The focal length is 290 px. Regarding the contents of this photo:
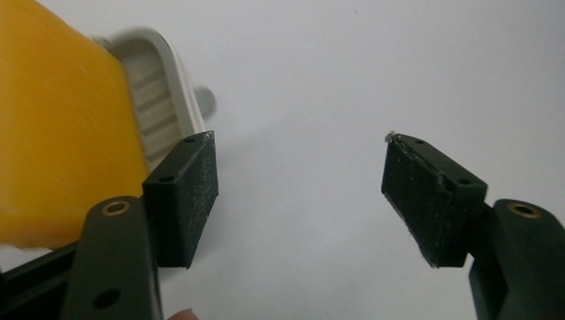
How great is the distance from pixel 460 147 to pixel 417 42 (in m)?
0.118

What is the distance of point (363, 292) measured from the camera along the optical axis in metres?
0.179

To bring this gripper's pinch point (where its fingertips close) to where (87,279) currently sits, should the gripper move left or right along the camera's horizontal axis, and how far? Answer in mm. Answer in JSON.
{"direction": "left", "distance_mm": 41}

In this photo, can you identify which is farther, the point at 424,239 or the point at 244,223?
the point at 244,223

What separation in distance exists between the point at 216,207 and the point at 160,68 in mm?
92

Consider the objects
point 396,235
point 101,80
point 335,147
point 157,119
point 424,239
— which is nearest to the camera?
point 424,239

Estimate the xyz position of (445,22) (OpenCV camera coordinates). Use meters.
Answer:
(0.175, -0.149, 0.309)

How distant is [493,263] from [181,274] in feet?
0.499

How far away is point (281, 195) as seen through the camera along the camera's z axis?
0.197 m

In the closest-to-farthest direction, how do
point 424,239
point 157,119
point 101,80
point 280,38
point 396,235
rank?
point 424,239, point 101,80, point 157,119, point 396,235, point 280,38

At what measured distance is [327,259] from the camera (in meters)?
0.184

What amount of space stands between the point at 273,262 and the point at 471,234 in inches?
4.87

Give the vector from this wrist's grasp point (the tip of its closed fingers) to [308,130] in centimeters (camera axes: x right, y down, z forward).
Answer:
(1.5, -1.9, 11.5)

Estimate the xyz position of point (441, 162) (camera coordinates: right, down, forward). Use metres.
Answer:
(0.047, 0.000, 0.085)

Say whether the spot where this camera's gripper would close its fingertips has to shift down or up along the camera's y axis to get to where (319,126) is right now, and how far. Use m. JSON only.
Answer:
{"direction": "up", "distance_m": 0.022}

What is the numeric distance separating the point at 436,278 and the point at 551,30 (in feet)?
1.119

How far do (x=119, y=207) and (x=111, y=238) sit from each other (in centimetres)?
1.4

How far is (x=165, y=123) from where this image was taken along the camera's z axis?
0.164 metres

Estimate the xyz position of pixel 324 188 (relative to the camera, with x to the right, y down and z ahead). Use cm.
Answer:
(2.9, 2.0, 20.5)

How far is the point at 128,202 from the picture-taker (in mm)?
75

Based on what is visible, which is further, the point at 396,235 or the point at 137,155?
the point at 396,235

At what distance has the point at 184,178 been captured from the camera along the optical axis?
0.080 meters

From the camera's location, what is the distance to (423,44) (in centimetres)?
28.7

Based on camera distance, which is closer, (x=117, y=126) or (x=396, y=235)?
(x=117, y=126)

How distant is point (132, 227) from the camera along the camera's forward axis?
0.066m

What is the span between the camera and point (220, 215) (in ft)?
0.603

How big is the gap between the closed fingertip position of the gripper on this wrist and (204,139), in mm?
33
